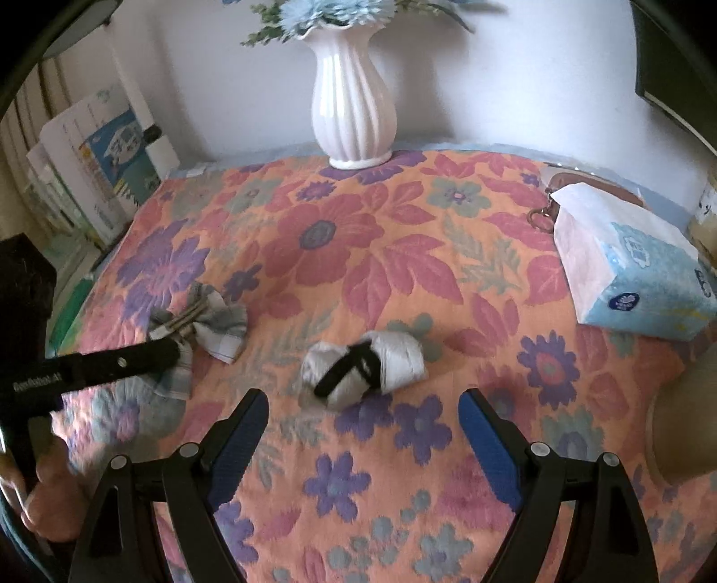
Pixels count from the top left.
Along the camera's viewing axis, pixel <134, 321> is 0.194 m out.
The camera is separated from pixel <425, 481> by 0.106 m.
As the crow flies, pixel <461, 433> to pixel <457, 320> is 0.066 m.
